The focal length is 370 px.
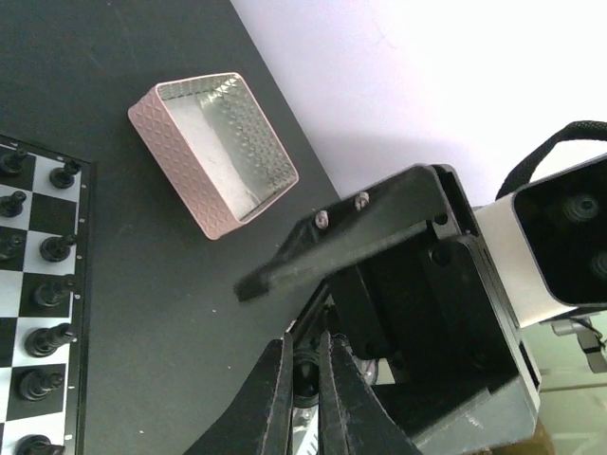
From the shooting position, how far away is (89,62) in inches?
14.82

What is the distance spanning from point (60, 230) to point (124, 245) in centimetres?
6.2

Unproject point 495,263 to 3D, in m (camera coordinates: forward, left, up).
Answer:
(0.153, -0.079, -0.014)

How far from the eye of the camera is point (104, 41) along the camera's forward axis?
0.40m

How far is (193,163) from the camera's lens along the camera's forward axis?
1.265ft

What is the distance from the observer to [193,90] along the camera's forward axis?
0.47 metres

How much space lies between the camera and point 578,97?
567 millimetres

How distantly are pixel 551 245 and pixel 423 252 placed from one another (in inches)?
1.67

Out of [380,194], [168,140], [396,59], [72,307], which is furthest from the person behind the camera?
[396,59]

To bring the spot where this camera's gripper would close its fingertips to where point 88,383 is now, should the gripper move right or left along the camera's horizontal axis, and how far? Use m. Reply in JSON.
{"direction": "left", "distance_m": 0.164}

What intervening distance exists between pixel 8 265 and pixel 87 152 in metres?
0.13

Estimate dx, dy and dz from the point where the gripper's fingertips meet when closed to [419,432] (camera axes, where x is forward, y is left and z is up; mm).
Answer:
(9, -32, -25)

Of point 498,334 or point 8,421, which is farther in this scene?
point 8,421

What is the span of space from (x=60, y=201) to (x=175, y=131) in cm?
13.1

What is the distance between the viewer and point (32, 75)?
0.32m

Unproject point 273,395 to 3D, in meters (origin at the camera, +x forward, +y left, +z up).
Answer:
(0.062, 0.005, -0.028)

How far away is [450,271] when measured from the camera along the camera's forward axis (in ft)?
0.45

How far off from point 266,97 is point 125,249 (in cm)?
41.0

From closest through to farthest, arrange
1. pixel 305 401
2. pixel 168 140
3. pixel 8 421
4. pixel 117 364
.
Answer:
pixel 305 401
pixel 8 421
pixel 117 364
pixel 168 140

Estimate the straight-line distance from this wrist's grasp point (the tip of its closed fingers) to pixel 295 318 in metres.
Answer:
0.42

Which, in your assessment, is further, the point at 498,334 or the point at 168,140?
the point at 168,140

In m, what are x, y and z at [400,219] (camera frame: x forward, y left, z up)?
(0.122, -0.031, 0.003)

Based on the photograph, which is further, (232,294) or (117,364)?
(232,294)

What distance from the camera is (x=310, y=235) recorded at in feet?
0.49

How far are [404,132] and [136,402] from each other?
0.61 meters

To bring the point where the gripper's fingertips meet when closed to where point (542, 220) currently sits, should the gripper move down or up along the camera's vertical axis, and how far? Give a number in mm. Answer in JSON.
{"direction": "up", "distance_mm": 36}

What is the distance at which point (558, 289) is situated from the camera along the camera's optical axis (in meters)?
0.13
